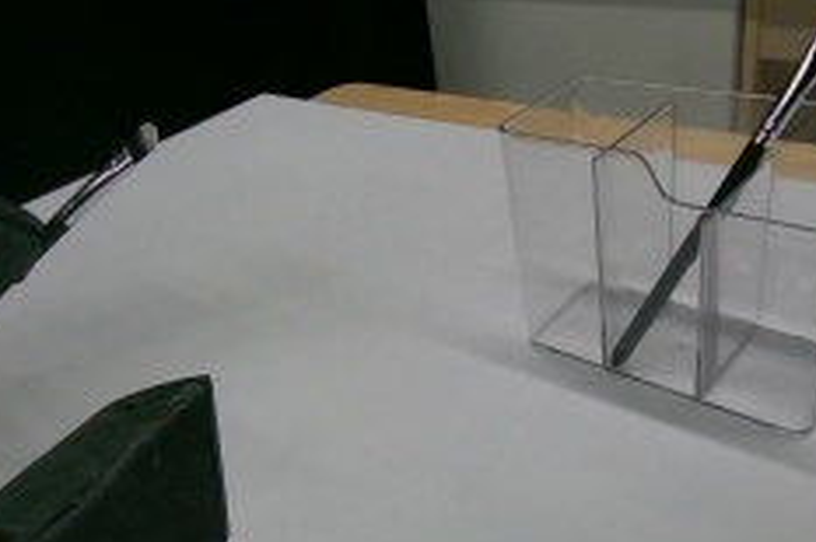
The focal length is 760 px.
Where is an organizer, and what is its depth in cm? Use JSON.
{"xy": [786, 319], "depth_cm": 25.0}
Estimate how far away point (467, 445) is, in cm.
29.6
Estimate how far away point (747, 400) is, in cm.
28.1
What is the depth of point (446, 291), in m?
0.388
